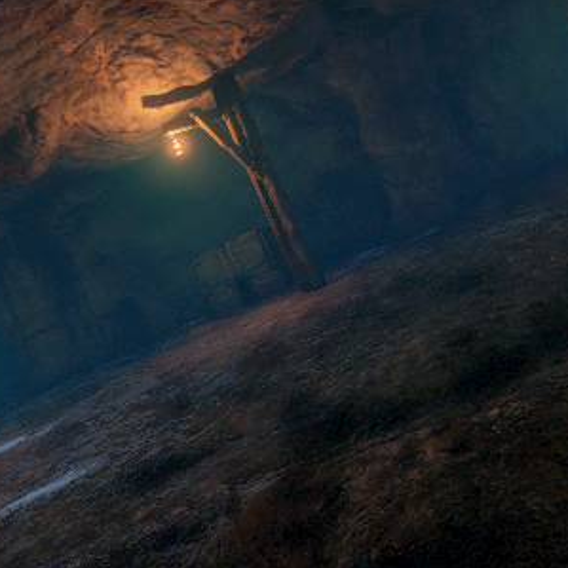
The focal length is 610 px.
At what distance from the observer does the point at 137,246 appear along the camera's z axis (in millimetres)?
20304

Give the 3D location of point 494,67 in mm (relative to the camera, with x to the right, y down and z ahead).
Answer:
(5821, -5943, 16626)

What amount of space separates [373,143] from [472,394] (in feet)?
40.4

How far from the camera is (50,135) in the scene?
37.9ft

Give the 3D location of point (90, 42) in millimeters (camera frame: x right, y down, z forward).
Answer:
(-3040, -3797, 9807)

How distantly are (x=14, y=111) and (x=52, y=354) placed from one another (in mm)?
9317

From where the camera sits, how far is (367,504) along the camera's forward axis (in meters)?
2.62

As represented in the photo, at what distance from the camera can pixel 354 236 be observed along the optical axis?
17932 millimetres

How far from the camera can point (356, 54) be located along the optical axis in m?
14.4

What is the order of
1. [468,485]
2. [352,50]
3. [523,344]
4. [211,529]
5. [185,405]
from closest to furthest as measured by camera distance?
1. [468,485]
2. [211,529]
3. [523,344]
4. [185,405]
5. [352,50]

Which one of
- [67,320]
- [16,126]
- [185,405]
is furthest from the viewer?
[67,320]

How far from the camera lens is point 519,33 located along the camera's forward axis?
667 inches

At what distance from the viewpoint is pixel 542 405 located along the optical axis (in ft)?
8.99

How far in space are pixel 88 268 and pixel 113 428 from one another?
40.7 ft

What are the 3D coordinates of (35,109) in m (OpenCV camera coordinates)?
(-4.29, -3.02, 10.79)

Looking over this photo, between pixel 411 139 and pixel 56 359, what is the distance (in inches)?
468

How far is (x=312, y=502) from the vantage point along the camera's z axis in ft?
9.52

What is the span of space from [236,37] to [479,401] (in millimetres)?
8970

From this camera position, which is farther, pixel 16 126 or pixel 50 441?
pixel 16 126

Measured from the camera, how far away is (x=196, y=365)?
9.61m

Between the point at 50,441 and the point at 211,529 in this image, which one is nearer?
the point at 211,529

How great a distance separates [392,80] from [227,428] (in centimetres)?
1169

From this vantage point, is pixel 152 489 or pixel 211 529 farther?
pixel 152 489
